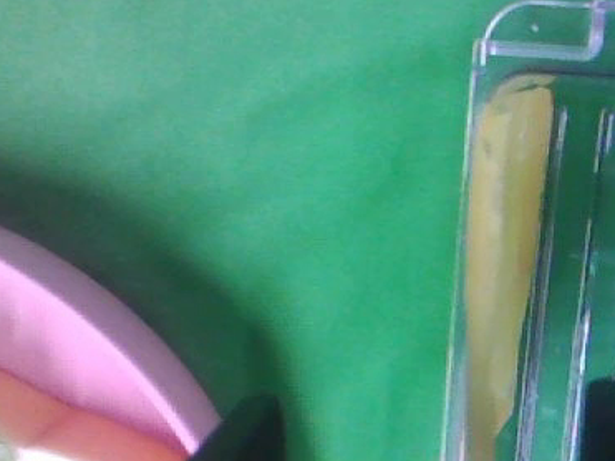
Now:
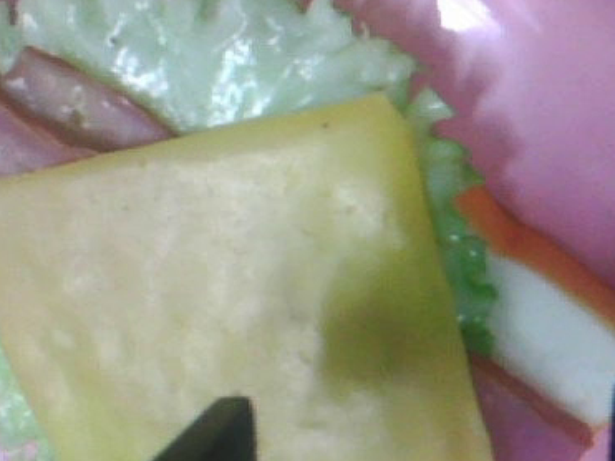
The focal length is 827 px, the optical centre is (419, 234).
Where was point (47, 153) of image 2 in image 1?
out of view
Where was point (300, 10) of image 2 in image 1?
out of view
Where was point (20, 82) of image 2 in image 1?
out of view
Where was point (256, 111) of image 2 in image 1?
out of view
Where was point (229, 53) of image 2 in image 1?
out of view
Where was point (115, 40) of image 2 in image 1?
out of view
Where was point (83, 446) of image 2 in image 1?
out of view
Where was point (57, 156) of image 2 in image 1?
out of view
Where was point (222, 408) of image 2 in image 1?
on the gripper
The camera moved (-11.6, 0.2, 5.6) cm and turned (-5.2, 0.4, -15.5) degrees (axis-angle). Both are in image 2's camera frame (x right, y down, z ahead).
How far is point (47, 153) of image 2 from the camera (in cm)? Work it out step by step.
In image 1: out of view, so can't triangulate
Estimated depth: about 14.3 cm
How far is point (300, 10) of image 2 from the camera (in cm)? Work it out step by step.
In image 1: out of view, so can't triangulate
Estimated depth: about 13.9 cm
